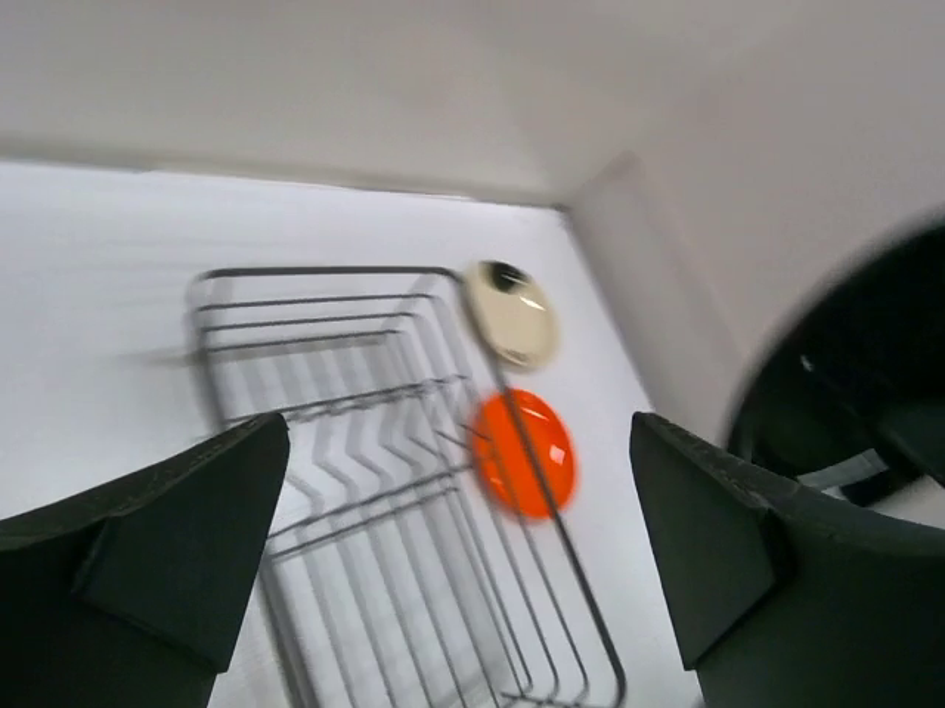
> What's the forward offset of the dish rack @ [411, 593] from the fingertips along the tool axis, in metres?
Looks like 0.079 metres.
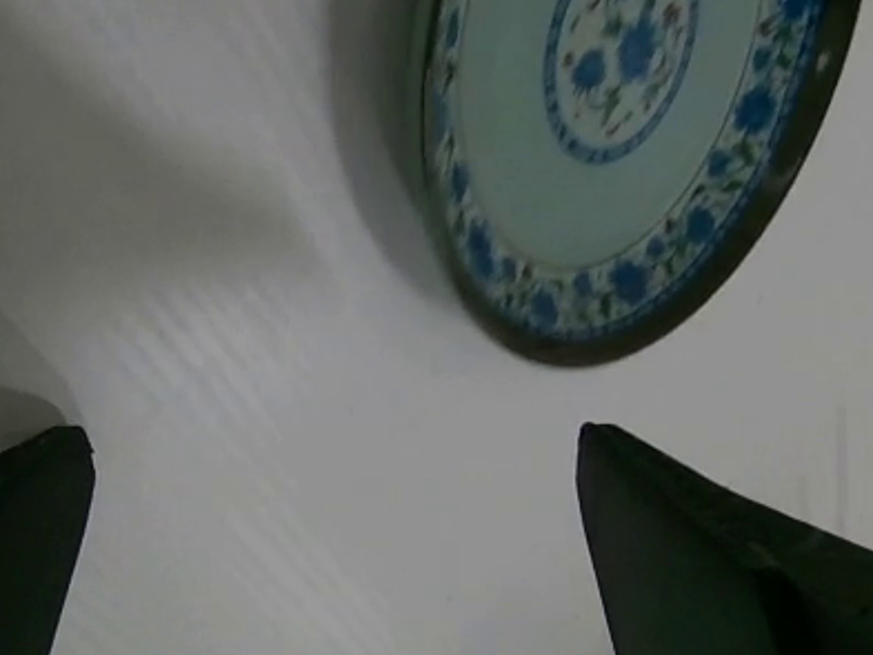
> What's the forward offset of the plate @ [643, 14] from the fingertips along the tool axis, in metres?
Looks like 0.097 metres.
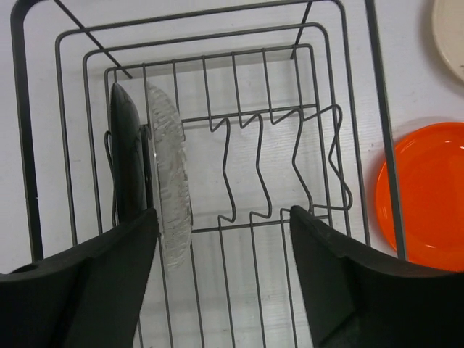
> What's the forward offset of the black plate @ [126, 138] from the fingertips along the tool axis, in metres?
Looks like 0.048 metres.
